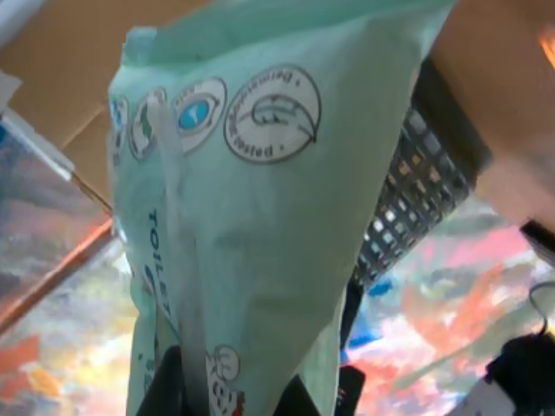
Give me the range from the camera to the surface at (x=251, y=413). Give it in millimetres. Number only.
65
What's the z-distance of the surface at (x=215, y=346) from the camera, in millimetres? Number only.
67
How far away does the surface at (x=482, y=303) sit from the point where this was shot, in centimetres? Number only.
127.9
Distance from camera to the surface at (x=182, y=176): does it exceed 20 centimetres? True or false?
False.
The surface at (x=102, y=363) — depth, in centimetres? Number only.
119.4
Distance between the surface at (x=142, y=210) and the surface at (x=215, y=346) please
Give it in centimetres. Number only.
3.3
